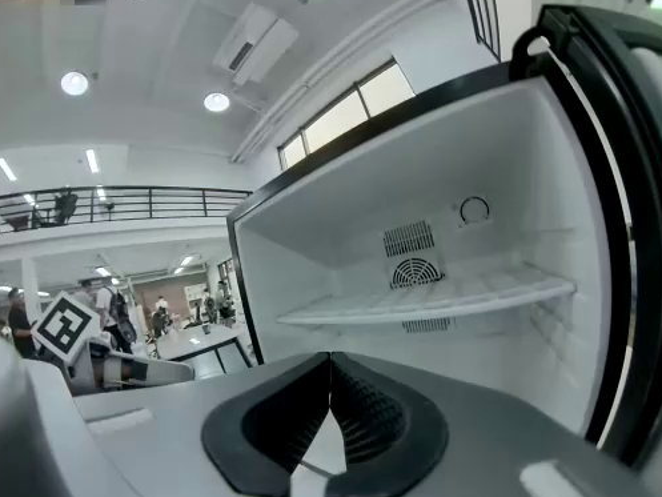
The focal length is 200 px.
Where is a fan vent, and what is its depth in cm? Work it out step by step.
Position in the image: (414, 272)
Edge pixels: (393, 275), (436, 268)
Size in pixels = √((436 − 393)² + (275 − 268)²) = 44 px
True size ≈ 7.6 cm
Depth = focal length × true size ÷ size in pixels = 200 × 7.6 ÷ 44 = 34.5 cm
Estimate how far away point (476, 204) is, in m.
0.273
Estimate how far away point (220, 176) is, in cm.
448.2
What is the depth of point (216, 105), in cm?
327.9
